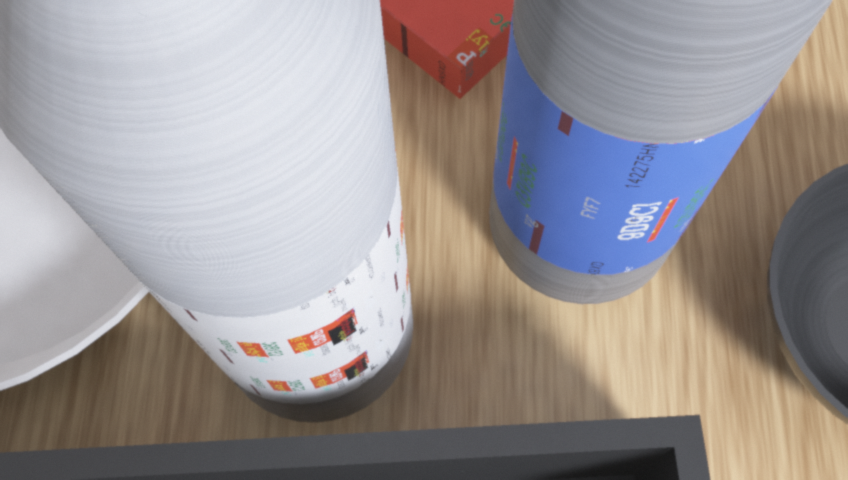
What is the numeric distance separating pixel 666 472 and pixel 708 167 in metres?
0.113

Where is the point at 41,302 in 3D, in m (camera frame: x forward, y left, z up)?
(0.415, 0.176, -0.029)

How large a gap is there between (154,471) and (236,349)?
0.213 feet

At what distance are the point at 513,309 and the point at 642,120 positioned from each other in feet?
0.555

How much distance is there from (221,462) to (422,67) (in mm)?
232

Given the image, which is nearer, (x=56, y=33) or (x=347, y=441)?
(x=56, y=33)

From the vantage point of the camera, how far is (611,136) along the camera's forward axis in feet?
0.892

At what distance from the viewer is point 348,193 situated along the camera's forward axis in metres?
0.216

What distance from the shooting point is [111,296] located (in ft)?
1.362

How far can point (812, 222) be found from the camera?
40.0cm

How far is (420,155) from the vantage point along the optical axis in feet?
1.457

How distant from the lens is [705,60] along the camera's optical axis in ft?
0.752

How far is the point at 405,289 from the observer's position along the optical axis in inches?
13.39

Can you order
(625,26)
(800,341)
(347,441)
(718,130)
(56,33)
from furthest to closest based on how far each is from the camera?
(800,341) → (347,441) → (718,130) → (625,26) → (56,33)

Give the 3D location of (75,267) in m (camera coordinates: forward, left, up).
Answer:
(0.421, 0.163, -0.013)

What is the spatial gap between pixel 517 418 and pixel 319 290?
0.173 m

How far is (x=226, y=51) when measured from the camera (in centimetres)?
16.4

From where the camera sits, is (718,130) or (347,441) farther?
(347,441)

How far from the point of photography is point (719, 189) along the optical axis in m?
0.434

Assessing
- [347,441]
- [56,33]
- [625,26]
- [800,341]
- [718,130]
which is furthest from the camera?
[800,341]

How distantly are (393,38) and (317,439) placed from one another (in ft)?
0.741

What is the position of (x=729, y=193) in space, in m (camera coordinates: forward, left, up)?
(0.433, -0.147, 0.022)
